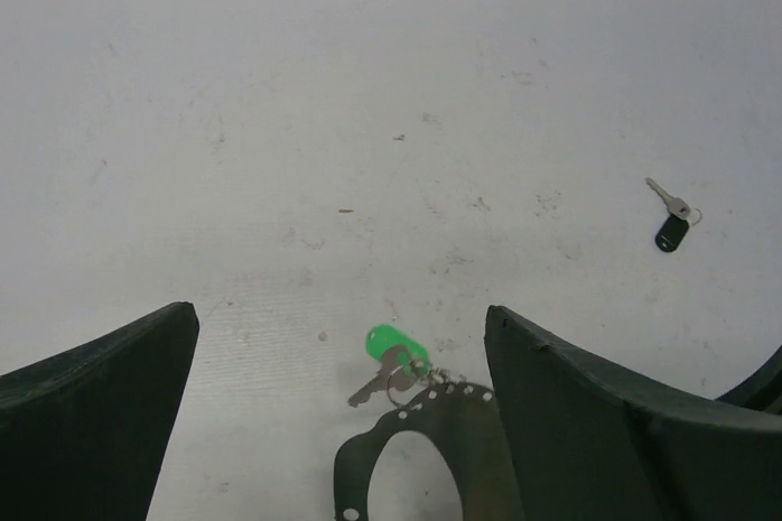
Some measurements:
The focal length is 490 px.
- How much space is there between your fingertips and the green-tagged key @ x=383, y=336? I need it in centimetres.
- 24.5 centimetres
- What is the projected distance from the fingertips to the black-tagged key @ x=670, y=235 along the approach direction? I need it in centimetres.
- 23.1 centimetres
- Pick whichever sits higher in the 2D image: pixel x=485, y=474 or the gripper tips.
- the gripper tips
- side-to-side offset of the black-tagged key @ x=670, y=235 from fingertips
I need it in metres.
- right: 0.305 metres
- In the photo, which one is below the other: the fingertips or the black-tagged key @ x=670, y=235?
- the fingertips
